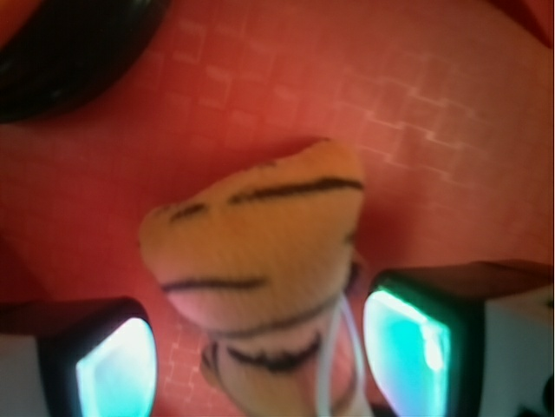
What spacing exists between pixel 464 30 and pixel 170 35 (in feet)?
0.233

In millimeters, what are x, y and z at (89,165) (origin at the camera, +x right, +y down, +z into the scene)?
(-45, -12, 72)

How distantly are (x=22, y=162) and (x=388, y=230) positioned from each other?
0.100 metres

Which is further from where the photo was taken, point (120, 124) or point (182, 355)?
point (182, 355)

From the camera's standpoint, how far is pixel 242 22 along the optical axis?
0.210ft

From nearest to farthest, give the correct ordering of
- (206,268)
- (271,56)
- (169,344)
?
(206,268), (271,56), (169,344)

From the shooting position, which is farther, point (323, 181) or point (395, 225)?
point (395, 225)

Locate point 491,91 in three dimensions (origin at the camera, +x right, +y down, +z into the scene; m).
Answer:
(0.059, -0.031, 0.068)

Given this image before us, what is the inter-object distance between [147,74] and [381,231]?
73mm

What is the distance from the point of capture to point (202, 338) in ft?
0.297

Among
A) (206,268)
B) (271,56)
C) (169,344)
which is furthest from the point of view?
(169,344)

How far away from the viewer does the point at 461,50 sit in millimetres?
65

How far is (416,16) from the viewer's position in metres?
0.063

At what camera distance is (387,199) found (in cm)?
7.6

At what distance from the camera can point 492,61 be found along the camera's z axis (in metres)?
0.066

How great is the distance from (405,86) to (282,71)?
31 millimetres

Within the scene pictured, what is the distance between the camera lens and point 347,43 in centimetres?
6.5

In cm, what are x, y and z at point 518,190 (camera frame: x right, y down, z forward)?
(7.3, -0.6, 7.6)

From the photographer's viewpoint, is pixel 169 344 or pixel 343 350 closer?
pixel 343 350

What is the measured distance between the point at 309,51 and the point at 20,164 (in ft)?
0.261

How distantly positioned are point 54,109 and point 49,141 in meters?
0.011

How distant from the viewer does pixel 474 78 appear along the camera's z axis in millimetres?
68

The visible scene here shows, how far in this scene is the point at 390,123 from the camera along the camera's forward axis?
71 mm
